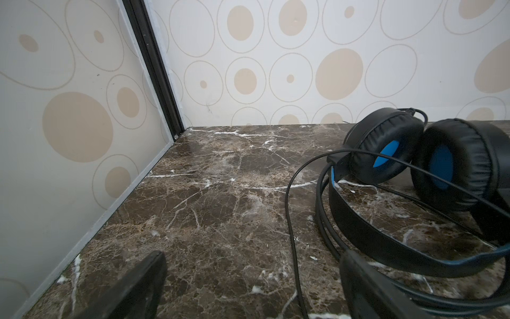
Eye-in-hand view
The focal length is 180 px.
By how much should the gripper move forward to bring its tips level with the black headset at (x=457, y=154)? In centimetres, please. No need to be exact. ~10 cm
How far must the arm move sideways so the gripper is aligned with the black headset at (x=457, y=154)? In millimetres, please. 215 mm to the right
